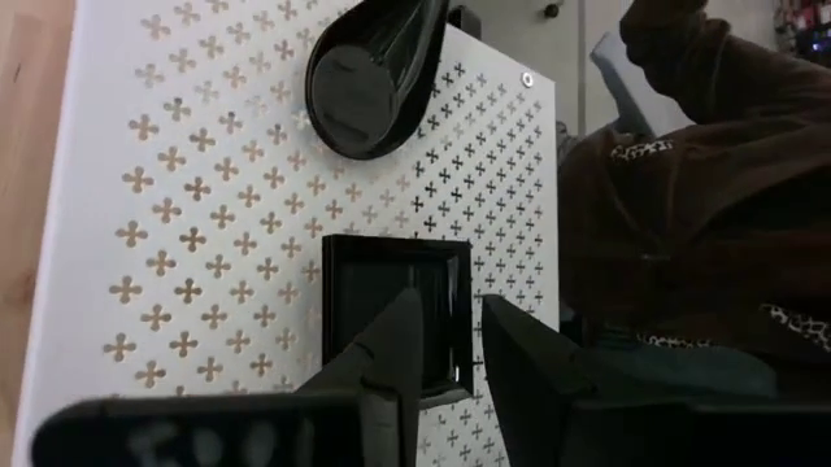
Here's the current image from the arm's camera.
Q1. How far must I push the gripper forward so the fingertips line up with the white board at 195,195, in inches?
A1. 1.2

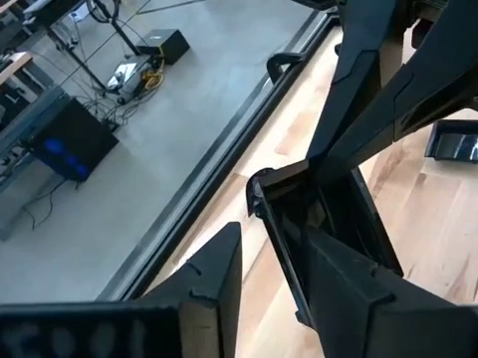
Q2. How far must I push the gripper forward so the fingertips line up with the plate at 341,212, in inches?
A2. 0.9

